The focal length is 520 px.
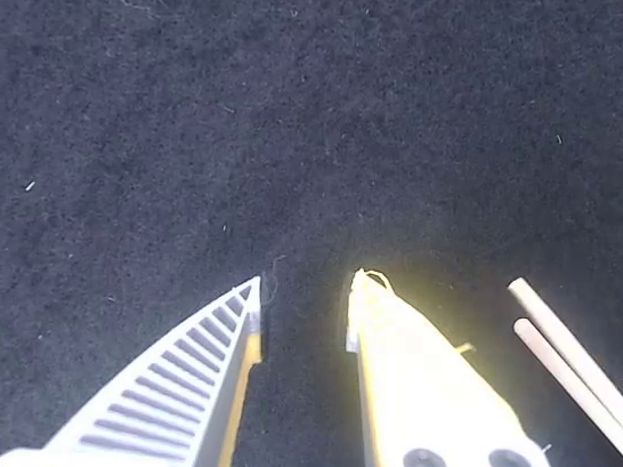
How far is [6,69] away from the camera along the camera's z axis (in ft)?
0.499

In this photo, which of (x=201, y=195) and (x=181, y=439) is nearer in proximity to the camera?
(x=181, y=439)

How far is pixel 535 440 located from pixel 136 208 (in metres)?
0.142

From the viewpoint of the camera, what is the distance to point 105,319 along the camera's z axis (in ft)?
0.496

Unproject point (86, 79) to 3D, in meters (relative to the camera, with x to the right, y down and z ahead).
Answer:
(-0.067, -0.046, 0.154)

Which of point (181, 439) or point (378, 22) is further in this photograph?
point (378, 22)

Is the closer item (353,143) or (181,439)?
(181,439)

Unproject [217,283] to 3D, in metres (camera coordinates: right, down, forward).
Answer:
(-0.028, 0.015, 0.155)

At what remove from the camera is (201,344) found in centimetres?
11.0

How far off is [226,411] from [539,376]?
0.110 metres

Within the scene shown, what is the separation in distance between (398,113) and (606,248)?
82 millimetres

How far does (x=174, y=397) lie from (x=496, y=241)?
0.113m

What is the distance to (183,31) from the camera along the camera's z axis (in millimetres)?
157

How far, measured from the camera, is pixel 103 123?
0.505 ft

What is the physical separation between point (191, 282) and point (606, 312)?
0.133 m

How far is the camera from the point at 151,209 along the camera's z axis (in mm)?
154

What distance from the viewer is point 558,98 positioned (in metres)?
0.170

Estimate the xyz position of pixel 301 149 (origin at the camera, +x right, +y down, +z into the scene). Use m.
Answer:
(-0.003, -0.026, 0.159)

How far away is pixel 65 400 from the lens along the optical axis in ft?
0.489

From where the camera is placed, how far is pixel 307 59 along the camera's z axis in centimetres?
16.0

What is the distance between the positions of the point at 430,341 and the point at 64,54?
13.2 centimetres
